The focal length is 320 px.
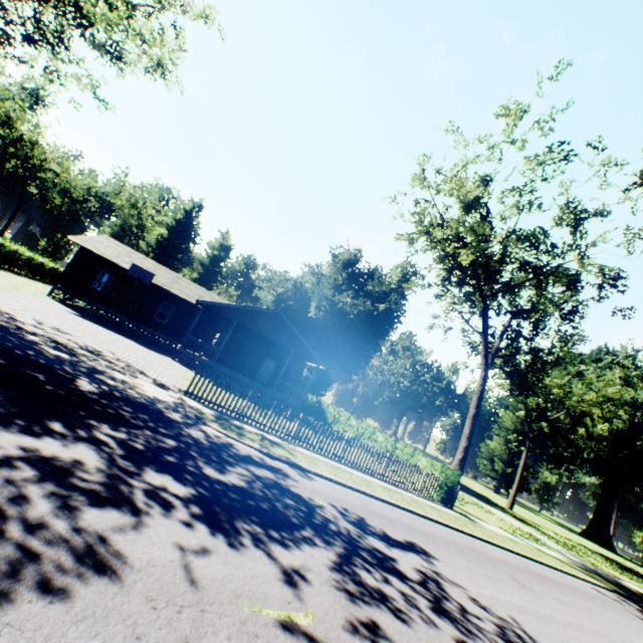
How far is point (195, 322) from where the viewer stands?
2311 centimetres

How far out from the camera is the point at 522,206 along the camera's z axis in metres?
17.2

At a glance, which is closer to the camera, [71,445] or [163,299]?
[71,445]

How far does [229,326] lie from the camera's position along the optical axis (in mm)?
28797

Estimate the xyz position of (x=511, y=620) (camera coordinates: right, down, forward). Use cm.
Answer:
(392, 616, 662)

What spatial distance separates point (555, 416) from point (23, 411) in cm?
5039

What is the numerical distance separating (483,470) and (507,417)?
38.8 feet

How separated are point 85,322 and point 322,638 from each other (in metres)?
22.6

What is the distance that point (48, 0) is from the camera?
12.8 metres

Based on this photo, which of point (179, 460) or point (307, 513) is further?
point (307, 513)

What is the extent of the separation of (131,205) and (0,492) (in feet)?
281

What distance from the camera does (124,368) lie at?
12445 mm

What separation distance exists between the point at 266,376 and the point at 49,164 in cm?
5371

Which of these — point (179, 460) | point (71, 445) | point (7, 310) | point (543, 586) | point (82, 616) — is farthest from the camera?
point (7, 310)

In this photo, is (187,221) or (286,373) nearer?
(286,373)

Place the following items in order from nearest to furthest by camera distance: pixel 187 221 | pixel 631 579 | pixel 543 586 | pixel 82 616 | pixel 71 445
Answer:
pixel 82 616 → pixel 71 445 → pixel 543 586 → pixel 631 579 → pixel 187 221

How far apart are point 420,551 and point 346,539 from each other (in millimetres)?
2818

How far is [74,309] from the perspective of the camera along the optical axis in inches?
940

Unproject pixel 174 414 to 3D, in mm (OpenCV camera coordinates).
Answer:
(-4313, 2724, 9422)

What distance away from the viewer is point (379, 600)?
4973 millimetres

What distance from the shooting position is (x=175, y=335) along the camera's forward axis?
27156 mm

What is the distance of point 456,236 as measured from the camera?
806 inches

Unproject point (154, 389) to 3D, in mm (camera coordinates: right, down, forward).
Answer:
(-5845, 2370, 11234)
